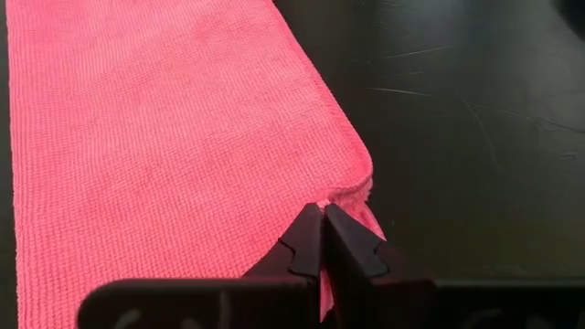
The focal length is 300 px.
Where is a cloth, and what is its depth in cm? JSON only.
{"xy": [181, 131], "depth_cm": 14.6}
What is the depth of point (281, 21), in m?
0.18
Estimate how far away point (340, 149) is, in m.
0.14
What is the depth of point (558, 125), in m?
0.14
